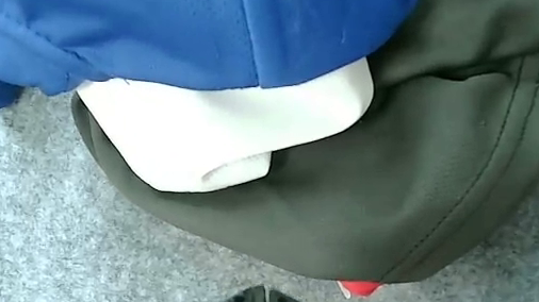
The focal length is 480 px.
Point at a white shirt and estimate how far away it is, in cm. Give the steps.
Pixel: (221, 123)
Opposite edges: (110, 139), (359, 118)
Size in pixels = sqrt((359 - 110)^2 + (139 - 118)^2) = 250 px
Real size ≈ 8.4 cm
Distance from the camera = focal length * real size / size in pixels = 480 * 8.4 / 250 = 16.1 cm
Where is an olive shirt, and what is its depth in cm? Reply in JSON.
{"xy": [411, 165], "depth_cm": 15.2}
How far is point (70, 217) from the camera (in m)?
0.242
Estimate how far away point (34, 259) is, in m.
0.251
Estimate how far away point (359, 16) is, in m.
0.127
